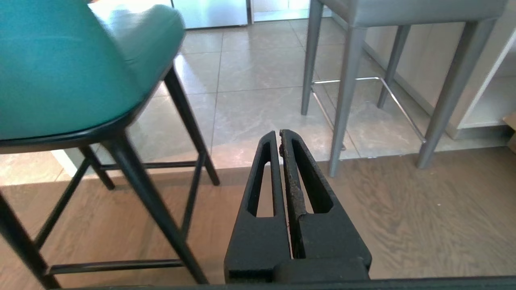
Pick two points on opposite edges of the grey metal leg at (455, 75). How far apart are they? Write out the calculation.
Physical span: about 45.4 cm
Edges: (419, 153), (481, 21)
Span in pixels = sqrt((481 - 419)^2 + (153 - 21)^2) = 146 px
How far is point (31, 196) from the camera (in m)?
0.954
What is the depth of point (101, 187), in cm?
97.6
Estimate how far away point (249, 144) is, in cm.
112.2
